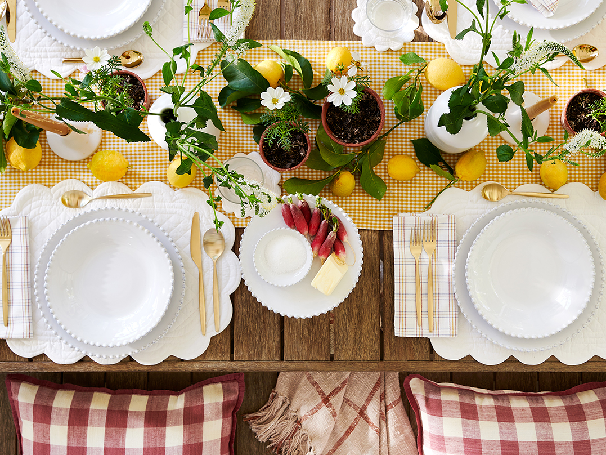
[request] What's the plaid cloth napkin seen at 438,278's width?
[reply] 0.110 meters.
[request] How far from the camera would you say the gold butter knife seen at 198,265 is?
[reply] 1.042 meters.
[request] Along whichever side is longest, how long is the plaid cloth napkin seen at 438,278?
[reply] 0.226 meters.
